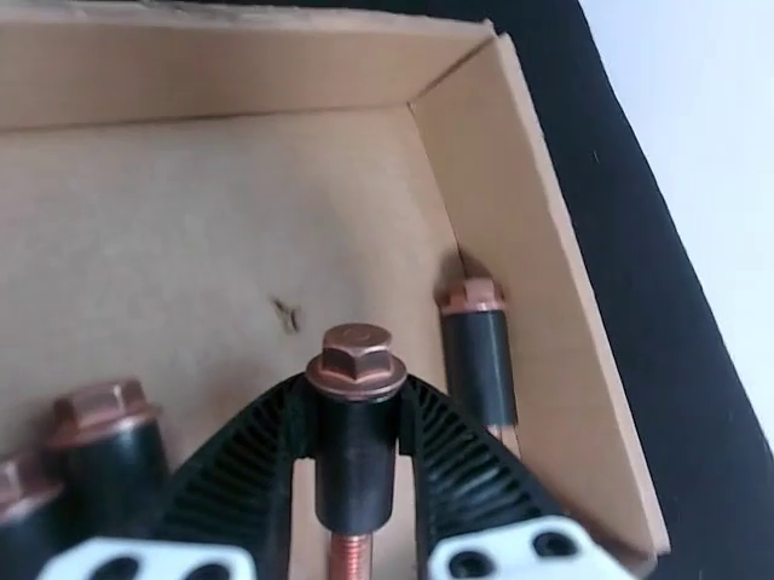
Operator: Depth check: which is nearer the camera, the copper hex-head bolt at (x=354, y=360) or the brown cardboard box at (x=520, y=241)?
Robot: the copper hex-head bolt
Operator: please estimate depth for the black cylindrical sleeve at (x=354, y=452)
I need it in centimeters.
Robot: 11.3 centimeters
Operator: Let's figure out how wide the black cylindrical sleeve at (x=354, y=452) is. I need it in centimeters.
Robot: 1.7 centimeters
